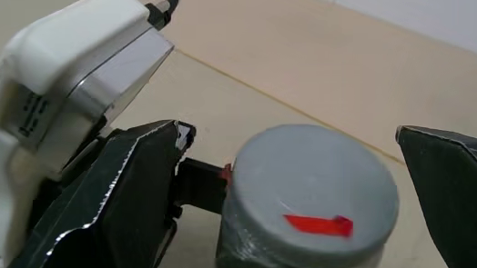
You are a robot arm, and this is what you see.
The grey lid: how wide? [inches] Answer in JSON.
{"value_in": 2.0}
